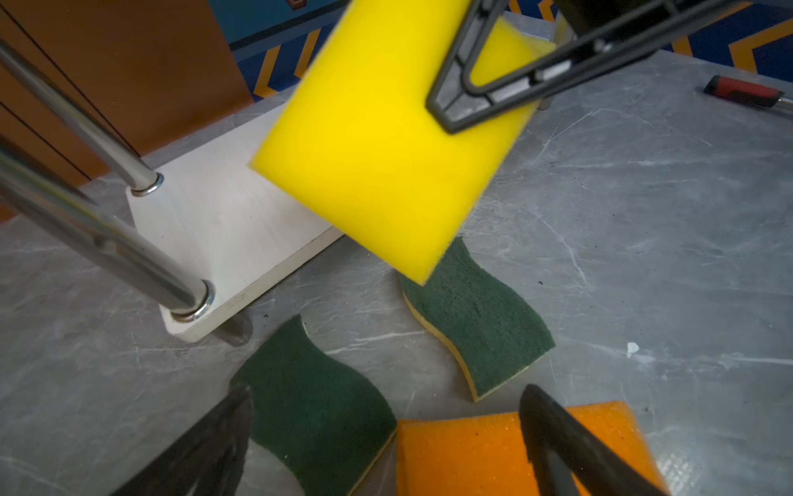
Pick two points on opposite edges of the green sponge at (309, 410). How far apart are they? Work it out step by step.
True size: about 11.1 cm
Edge pixels: (254, 354), (368, 469)
Apparent size = sqrt((368 - 254)^2 + (469 - 354)^2) = 162 px
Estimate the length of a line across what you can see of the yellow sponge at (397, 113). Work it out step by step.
True size: about 7.0 cm
Edge pixels: (315, 60), (493, 174)
Apparent size = sqrt((493 - 315)^2 + (174 - 60)^2) = 211 px
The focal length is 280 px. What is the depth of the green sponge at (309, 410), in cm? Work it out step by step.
Distance from the camera = focal length * true size / apparent size = 280 * 11.1 / 162 = 19.2 cm
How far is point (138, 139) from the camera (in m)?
0.440
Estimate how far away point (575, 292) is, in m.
0.241
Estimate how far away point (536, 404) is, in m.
0.086
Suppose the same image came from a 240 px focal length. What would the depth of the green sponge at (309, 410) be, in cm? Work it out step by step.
Distance from the camera = focal length * true size / apparent size = 240 * 11.1 / 162 = 16.4 cm
